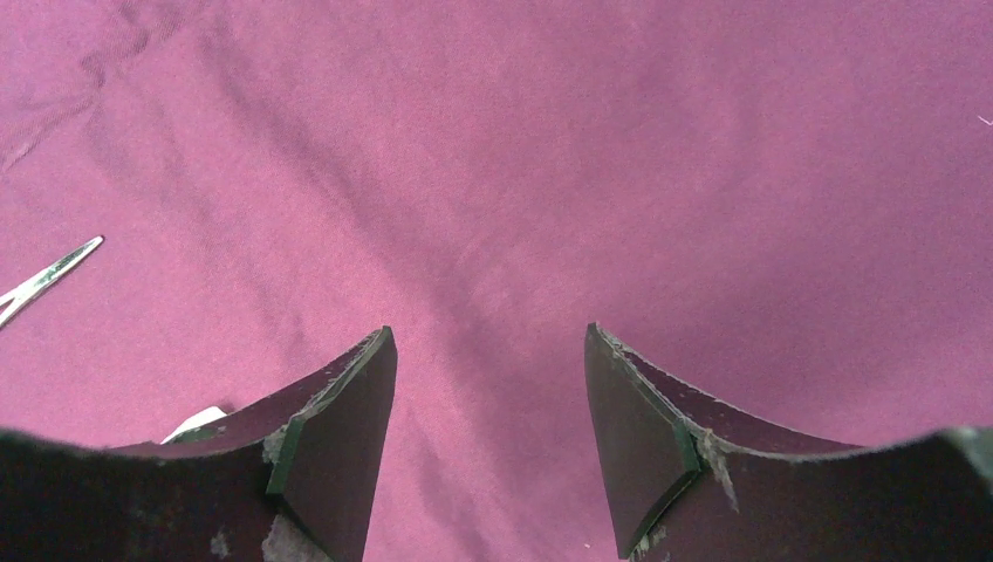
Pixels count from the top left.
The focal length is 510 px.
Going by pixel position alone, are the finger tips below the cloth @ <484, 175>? Yes.
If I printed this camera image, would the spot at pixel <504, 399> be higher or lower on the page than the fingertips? Lower.
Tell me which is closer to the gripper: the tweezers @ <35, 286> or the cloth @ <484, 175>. The cloth.
